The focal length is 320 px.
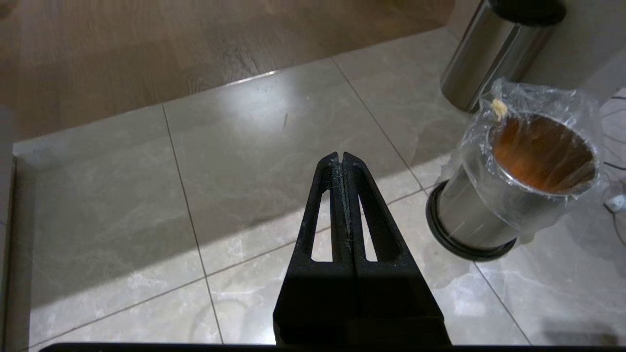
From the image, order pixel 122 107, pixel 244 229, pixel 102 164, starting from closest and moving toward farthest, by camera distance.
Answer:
pixel 244 229, pixel 102 164, pixel 122 107

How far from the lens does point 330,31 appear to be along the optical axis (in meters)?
1.263

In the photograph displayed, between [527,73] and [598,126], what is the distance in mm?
531

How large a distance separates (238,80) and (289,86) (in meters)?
0.178

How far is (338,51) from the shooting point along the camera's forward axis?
47.04 inches

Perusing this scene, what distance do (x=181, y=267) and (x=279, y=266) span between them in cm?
23.2

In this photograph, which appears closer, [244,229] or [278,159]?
[244,229]

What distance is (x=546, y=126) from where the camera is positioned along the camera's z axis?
2.040ft

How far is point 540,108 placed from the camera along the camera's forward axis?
0.624 metres

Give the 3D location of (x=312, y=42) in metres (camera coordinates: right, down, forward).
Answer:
(0.000, -0.526, 1.223)

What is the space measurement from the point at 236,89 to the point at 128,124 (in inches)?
13.96

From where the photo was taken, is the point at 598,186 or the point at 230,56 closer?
the point at 598,186

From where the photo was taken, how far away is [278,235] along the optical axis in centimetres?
80.2

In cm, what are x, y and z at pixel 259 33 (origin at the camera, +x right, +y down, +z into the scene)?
(-20.9, -57.5, 124.9)

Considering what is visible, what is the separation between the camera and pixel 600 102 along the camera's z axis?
2.775 feet

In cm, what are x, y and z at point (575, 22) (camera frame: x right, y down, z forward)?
(69.5, -41.6, 84.0)

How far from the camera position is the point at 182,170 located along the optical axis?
2.945ft

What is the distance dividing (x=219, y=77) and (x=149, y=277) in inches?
27.31

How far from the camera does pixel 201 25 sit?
1.272 m

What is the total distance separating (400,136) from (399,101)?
15.2 centimetres

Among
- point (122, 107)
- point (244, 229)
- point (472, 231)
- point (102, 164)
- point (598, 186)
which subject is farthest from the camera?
point (122, 107)

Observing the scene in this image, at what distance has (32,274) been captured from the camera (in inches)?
29.24
